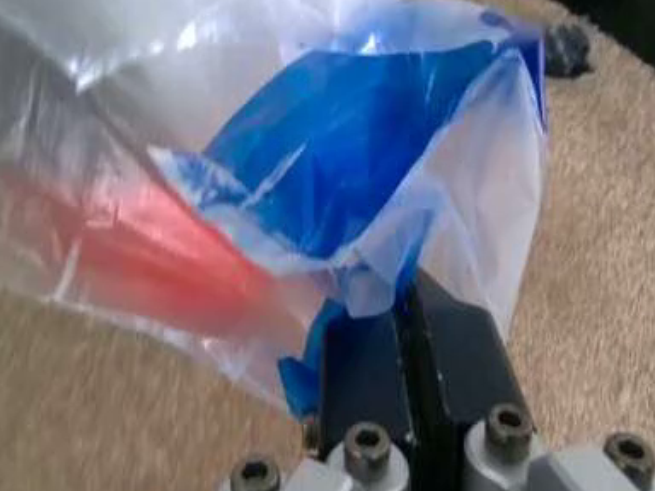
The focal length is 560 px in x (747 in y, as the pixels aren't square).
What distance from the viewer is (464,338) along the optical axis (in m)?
0.11

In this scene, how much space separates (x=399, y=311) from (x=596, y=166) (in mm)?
358

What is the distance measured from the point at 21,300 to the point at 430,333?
34.5 cm

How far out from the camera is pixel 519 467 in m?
0.09

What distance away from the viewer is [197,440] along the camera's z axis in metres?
0.34

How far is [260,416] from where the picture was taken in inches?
13.77

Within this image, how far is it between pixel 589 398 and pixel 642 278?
85 mm

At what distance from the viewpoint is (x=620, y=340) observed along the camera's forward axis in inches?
14.78

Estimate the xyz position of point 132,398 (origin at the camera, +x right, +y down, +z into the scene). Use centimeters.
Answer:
(-12.5, 7.3, 35.1)

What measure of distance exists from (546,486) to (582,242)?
0.36 m

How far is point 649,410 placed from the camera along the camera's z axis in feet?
1.18

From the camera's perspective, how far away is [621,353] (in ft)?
1.22

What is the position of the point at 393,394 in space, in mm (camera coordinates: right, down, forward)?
(12, 21, 101)

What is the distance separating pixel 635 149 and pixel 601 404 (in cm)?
16.4

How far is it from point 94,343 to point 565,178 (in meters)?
0.35

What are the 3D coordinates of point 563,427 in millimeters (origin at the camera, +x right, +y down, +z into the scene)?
(154, 89, 352)

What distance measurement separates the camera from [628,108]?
0.44 m

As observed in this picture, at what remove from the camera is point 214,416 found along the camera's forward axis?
1.144 feet
